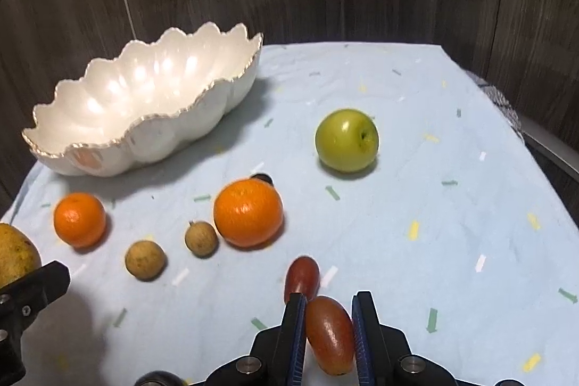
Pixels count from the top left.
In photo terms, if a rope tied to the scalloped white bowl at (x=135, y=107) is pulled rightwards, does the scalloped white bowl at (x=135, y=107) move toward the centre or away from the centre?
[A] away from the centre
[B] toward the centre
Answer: [B] toward the centre
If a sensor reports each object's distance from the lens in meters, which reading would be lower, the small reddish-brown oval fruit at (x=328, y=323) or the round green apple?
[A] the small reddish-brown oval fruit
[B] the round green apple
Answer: [A] the small reddish-brown oval fruit
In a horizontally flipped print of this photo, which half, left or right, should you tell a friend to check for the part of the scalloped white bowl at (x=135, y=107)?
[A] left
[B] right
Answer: [B] right
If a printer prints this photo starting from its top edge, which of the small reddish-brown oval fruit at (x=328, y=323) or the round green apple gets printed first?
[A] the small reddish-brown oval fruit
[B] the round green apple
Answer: [B] the round green apple
